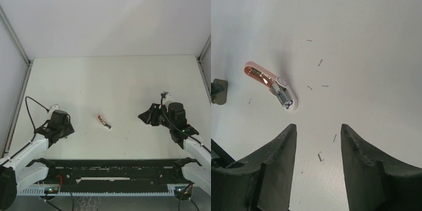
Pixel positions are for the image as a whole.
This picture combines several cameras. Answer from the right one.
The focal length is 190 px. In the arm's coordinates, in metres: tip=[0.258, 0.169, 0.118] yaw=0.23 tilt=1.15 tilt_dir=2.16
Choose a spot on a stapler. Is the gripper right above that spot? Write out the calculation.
Stapler: pixel (270, 85)
Where the gripper would land: (374, 128)
Offset right in the image ≈ -0.179 m
Offset up in the image ≈ 0.077 m
Image right, in the arm's axes = (cos(yaw), sin(yaw)) = (cos(0.23), sin(0.23)) = (0.974, 0.228)
Image up, in the arm's axes = (-sin(yaw), cos(yaw)) = (-0.228, 0.974)
Move = offset right * image right + offset up * image up = -0.179 * (0.974, 0.228) + 0.077 * (-0.228, 0.974) = (-0.192, 0.034) m
Target = tip + move = (0.258, 0.169) + (-0.192, 0.034) = (0.066, 0.203) m
Distance to move = sqrt((-0.192)^2 + 0.034^2) = 0.195 m
Lined up (within 0.02 m)? 0.195 >= 0.02, so no
